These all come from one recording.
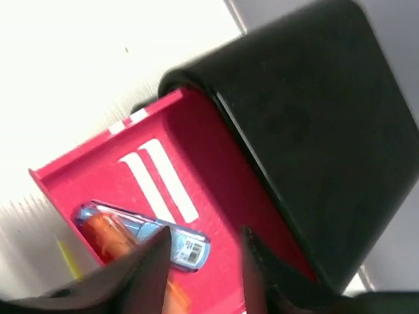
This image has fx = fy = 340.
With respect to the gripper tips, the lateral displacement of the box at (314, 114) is 0.07 m right.
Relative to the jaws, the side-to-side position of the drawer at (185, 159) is 0.02 m left.
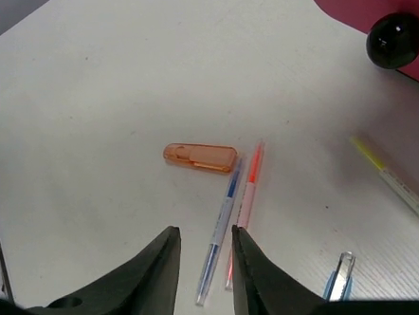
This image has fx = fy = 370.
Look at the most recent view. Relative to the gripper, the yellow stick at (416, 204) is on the right.
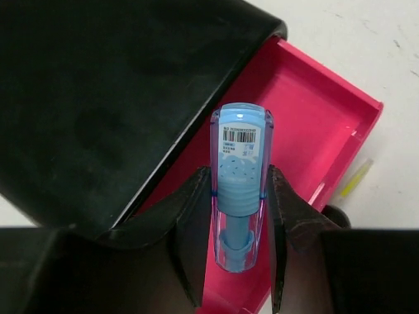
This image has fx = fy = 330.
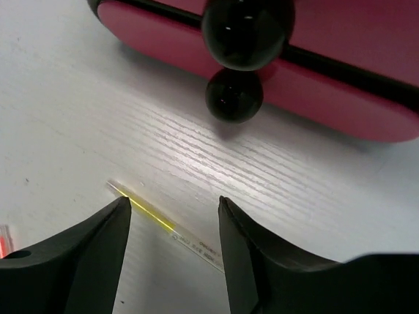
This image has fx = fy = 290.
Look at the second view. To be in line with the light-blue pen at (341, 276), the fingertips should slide 0.10 m right.
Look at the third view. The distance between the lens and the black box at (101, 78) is 0.19 m.
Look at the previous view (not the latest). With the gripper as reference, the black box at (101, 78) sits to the left.
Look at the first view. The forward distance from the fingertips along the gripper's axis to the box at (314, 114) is 0.11 m.
